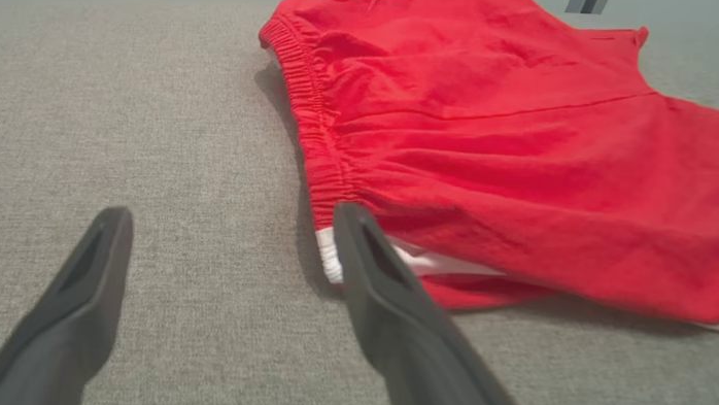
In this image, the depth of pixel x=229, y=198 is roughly 0.230 meters.
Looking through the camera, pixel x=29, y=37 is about 0.325 meters away.
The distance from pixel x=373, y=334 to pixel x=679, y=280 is 0.185 meters.
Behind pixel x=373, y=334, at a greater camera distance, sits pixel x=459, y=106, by 0.217 meters.
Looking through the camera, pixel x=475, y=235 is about 0.199 meters away.
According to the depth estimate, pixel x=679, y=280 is 0.225 meters from the camera.
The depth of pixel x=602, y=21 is 0.517 meters.
